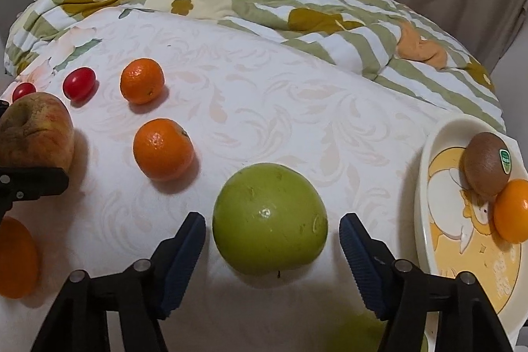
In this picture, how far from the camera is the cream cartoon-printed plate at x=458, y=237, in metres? It's roughly 0.134 m from the lens.
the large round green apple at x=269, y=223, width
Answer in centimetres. About 4.9 cm across.
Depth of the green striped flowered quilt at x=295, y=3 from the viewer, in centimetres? About 58.5 cm from the camera.
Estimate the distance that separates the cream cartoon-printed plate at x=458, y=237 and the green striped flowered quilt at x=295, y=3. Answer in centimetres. Just about 67.7 cm.
